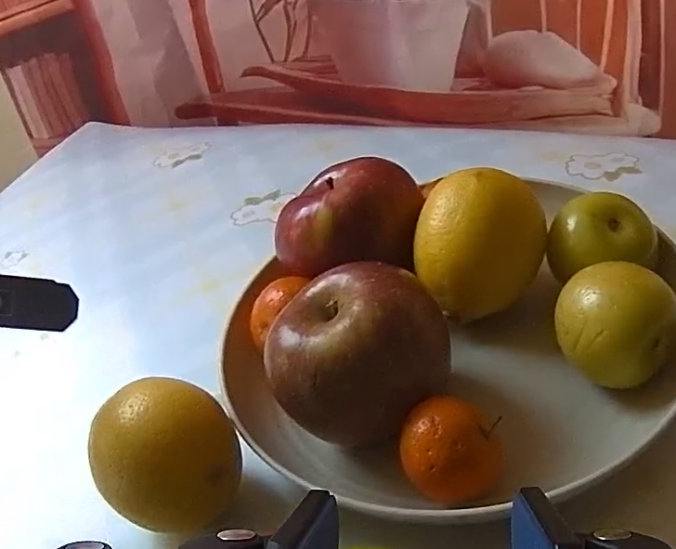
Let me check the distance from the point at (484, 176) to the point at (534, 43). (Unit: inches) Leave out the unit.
11.2
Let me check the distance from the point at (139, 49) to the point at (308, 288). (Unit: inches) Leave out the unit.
20.6
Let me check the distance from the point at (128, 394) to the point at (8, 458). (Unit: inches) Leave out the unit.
4.9
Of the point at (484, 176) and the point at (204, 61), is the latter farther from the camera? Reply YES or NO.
YES.
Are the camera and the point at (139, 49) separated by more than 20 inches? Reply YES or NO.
YES.
